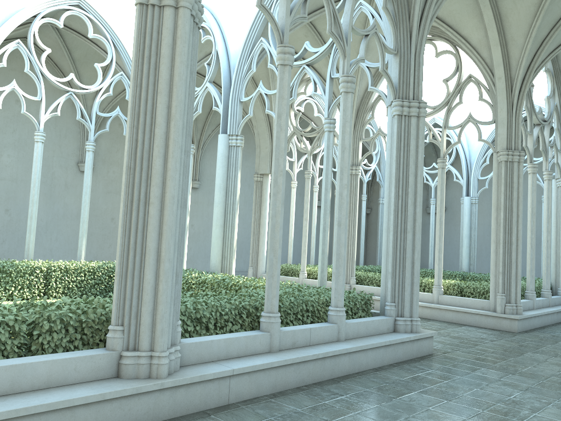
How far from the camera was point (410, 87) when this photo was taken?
7.96 meters

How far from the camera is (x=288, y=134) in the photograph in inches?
721

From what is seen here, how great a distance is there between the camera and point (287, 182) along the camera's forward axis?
79.6 feet

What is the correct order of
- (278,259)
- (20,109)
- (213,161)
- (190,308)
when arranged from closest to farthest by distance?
(190,308), (278,259), (20,109), (213,161)

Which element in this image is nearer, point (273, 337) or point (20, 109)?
point (273, 337)

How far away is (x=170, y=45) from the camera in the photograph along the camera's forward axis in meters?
4.61

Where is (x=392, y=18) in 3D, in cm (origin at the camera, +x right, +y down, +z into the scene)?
(182, -312, 789)

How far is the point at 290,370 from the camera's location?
5498mm

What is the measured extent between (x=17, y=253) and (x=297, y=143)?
33.9 ft

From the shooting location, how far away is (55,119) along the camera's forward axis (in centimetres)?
1631

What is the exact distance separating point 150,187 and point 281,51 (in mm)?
2564

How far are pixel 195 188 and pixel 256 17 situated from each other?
1049 cm

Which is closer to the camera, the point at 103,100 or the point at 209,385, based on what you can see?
the point at 209,385

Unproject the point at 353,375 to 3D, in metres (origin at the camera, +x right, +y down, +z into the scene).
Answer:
(0.94, 2.12, 6.24)

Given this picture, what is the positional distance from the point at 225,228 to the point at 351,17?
557 centimetres

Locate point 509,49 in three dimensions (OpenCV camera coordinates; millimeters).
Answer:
(5206, -3660, 11058)

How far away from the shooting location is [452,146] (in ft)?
40.8

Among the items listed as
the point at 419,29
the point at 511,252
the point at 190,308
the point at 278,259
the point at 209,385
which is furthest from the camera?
the point at 511,252

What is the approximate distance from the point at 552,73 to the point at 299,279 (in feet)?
31.3

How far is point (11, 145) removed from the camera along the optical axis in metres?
15.3

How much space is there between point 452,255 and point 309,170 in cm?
1288

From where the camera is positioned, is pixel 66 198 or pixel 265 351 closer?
pixel 265 351

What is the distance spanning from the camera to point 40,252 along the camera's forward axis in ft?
52.2
